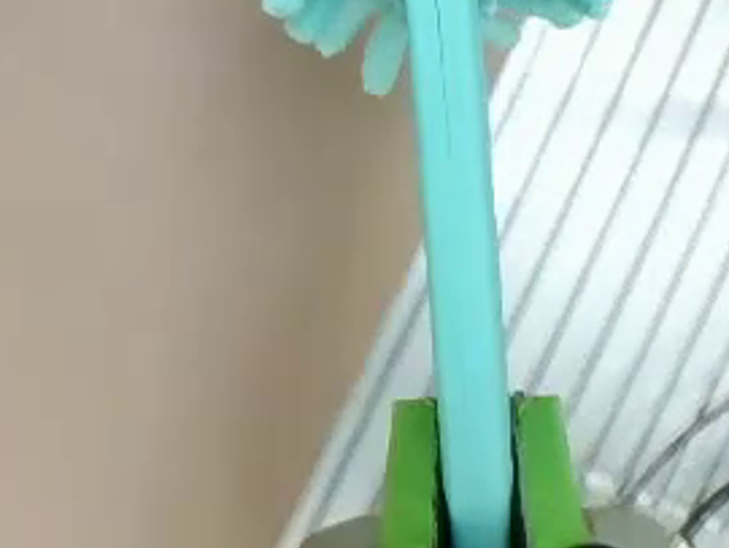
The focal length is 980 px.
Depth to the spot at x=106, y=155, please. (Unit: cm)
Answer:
41.2 cm.
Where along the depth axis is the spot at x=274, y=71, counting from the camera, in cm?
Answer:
41.7 cm.
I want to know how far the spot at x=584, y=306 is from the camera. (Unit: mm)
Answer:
603 mm.
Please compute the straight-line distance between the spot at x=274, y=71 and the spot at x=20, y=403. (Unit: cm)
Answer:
18.8 cm.
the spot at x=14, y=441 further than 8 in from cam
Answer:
Yep.
